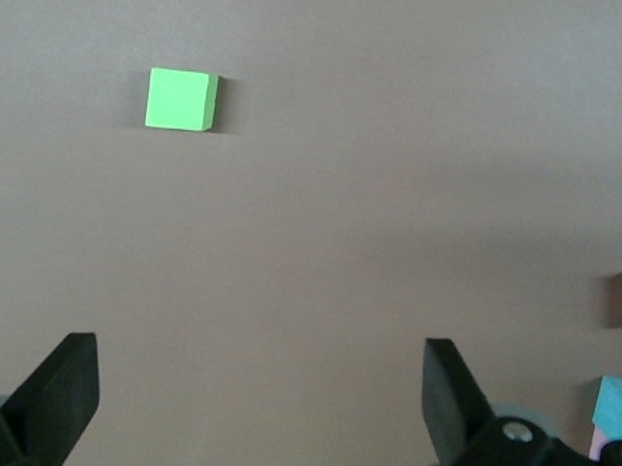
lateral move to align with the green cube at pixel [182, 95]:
Left 10.6 cm.
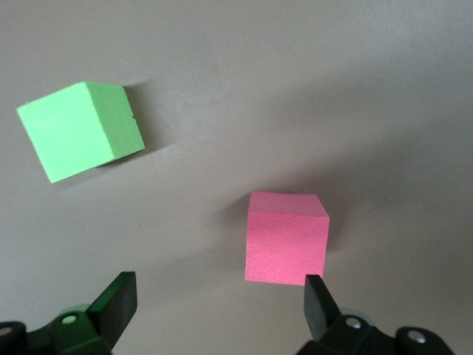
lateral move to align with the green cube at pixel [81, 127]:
Left 10.5 cm.
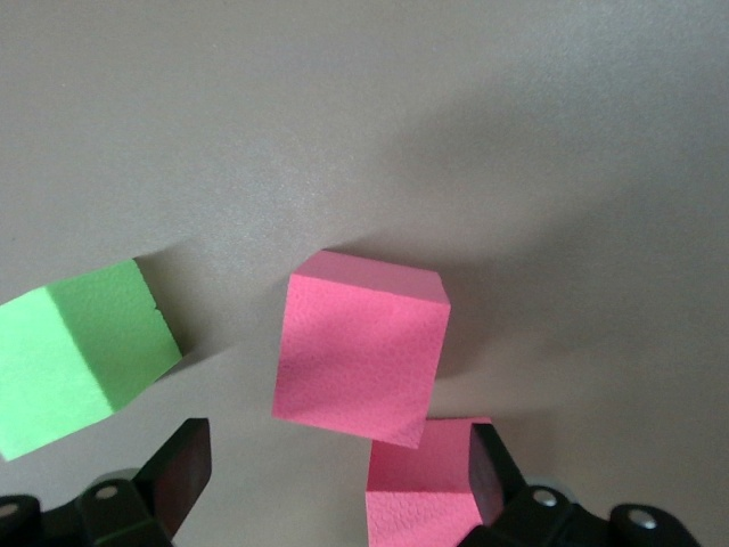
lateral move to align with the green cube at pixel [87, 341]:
Left 10.5 cm.
